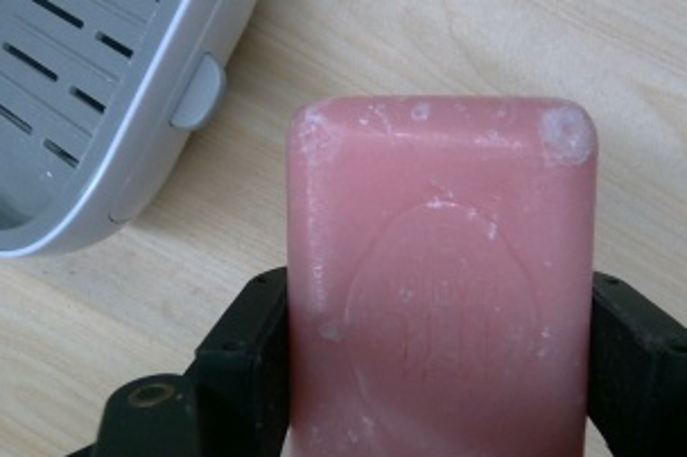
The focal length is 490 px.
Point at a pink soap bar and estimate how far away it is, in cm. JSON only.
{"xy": [441, 184], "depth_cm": 7.7}
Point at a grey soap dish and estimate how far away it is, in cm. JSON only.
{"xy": [66, 87], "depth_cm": 13.5}
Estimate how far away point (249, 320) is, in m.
0.08
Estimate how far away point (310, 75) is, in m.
0.17
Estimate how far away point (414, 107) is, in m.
0.08
